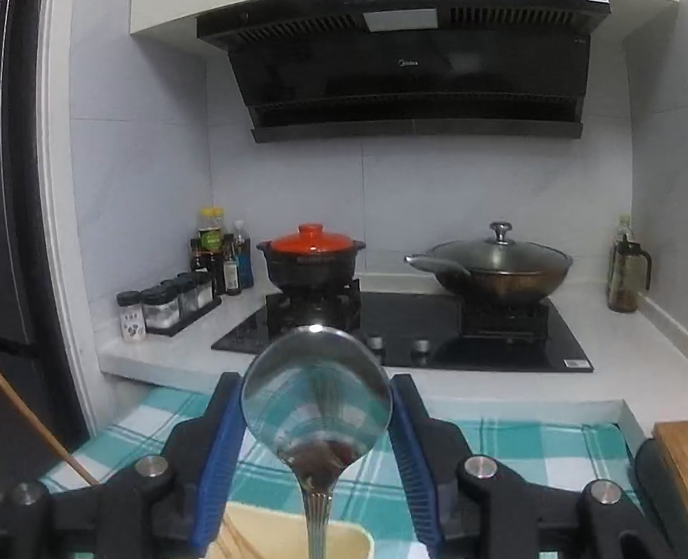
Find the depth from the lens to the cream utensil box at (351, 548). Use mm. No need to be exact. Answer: 320
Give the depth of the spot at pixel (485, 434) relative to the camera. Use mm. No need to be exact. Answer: 606
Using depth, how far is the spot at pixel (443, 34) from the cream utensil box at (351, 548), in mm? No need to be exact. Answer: 940
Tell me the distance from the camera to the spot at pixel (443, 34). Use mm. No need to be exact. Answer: 824
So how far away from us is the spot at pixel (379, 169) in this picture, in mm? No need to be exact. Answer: 1136
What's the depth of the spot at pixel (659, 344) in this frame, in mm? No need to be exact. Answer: 728
